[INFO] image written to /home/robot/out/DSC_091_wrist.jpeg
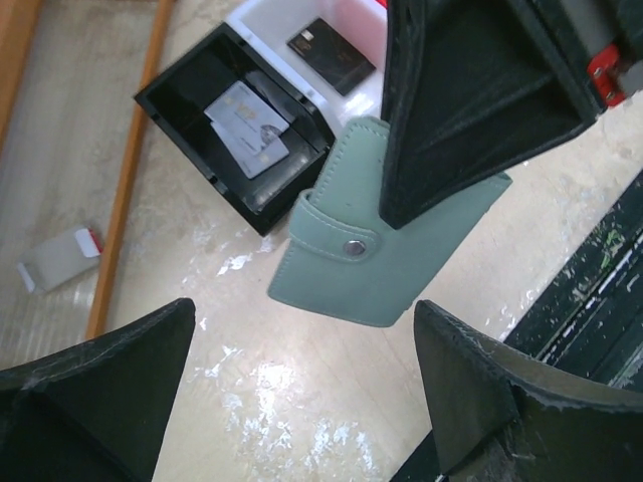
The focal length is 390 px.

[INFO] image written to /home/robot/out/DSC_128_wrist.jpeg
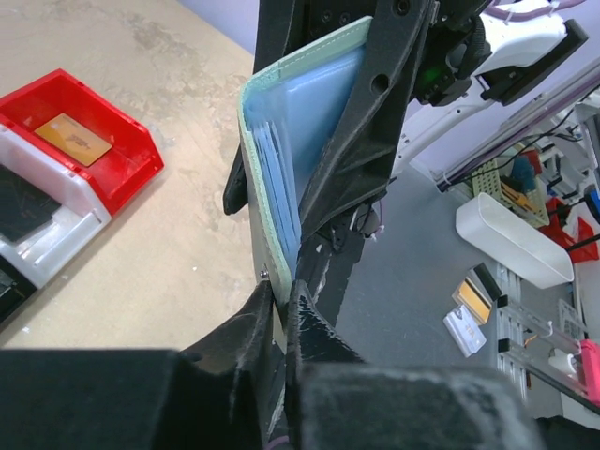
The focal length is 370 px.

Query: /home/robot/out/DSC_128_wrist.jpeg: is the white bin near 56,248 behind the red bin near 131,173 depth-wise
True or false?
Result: false
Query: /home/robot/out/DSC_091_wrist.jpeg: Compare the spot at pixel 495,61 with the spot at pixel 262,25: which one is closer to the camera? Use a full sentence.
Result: Depth-wise, of the spot at pixel 495,61 and the spot at pixel 262,25, the nearer is the spot at pixel 495,61.
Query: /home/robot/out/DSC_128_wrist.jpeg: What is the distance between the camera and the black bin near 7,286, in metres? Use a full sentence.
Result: The black bin near 7,286 has a depth from the camera of 0.405 meters.
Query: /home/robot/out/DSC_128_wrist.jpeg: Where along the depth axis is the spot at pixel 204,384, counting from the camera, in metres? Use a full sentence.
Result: The spot at pixel 204,384 lies at roughly 0.042 meters from the camera.
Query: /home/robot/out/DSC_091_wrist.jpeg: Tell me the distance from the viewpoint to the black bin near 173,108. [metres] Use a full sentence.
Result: From the lens, the black bin near 173,108 is about 0.414 meters away.
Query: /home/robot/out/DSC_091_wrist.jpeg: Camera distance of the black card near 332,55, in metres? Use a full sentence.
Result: The range from the camera to the black card near 332,55 is 0.456 meters.
